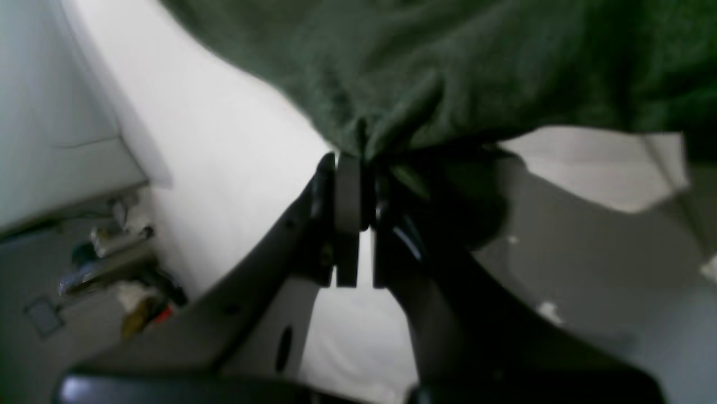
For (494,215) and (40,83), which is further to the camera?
(40,83)

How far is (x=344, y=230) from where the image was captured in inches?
3.67

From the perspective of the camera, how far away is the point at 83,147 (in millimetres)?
538

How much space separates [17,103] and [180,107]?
406mm

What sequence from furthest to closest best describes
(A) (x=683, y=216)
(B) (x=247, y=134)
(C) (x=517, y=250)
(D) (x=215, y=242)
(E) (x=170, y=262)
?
(E) (x=170, y=262) → (D) (x=215, y=242) → (B) (x=247, y=134) → (C) (x=517, y=250) → (A) (x=683, y=216)

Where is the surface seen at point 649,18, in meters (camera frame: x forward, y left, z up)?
(0.080, -0.077, 0.049)

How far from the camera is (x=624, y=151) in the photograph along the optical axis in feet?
0.348

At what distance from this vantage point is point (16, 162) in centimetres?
48.1

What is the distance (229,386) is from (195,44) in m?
0.310

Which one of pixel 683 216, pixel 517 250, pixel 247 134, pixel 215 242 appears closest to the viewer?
pixel 683 216

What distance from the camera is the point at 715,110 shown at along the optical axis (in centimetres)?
8.1

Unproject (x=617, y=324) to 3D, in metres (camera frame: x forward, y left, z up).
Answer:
(0.130, -0.111, -0.052)

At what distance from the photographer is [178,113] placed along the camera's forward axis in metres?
0.352

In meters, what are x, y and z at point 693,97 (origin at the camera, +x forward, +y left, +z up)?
(0.082, -0.092, 0.029)

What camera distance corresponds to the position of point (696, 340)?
114 millimetres

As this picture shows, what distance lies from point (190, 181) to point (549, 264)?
16.64 inches

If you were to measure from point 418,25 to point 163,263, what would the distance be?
0.884m

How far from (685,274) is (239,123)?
292mm

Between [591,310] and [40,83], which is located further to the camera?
[40,83]

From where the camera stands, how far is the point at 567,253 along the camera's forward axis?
13.3 cm

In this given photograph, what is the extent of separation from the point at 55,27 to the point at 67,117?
0.608 ft

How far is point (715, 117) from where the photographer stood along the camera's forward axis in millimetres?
81

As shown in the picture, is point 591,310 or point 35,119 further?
point 35,119
